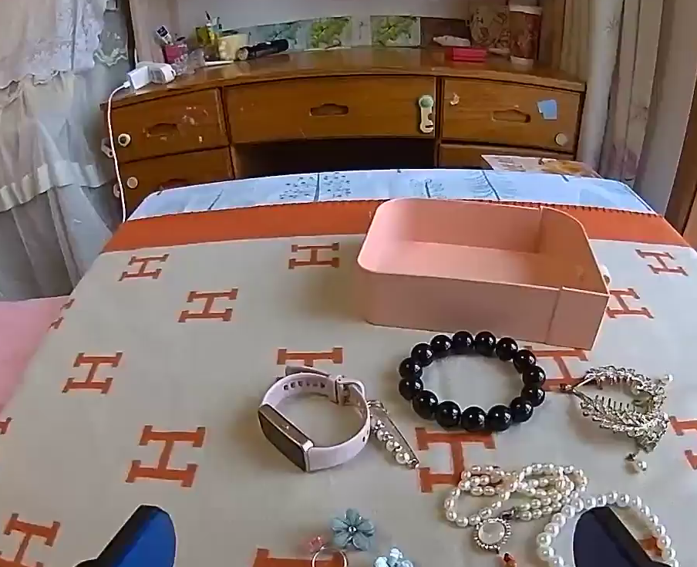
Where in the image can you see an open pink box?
(479, 275)

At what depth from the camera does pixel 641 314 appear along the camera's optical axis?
1.139ft

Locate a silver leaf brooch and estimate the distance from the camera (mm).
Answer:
[621,410], 262 mm

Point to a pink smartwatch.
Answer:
(313, 421)

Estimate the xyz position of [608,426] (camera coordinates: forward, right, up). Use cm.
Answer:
(24.8, 15.9, -8.1)

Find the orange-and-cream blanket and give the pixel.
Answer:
(185, 395)

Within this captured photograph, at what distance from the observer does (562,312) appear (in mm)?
304

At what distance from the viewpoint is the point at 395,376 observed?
0.306 m

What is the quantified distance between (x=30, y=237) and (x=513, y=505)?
1436 mm

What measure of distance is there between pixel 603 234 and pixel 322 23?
4.300 feet

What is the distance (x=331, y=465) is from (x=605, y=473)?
161mm

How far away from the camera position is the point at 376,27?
1.418 metres

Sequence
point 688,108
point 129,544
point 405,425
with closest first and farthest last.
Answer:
point 129,544, point 405,425, point 688,108

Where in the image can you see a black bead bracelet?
[471,383]

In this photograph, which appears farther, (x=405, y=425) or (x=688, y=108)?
(x=688, y=108)

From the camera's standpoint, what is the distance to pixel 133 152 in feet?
3.749

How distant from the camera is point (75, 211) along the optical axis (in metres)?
1.155

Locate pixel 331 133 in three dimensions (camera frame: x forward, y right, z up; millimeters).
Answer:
(1104, -43, 364)

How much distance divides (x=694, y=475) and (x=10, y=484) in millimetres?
451

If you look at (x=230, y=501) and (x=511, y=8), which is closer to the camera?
(x=230, y=501)

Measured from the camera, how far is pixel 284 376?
0.292 metres

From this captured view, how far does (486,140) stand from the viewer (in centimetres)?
106.9

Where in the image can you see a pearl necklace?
(516, 493)
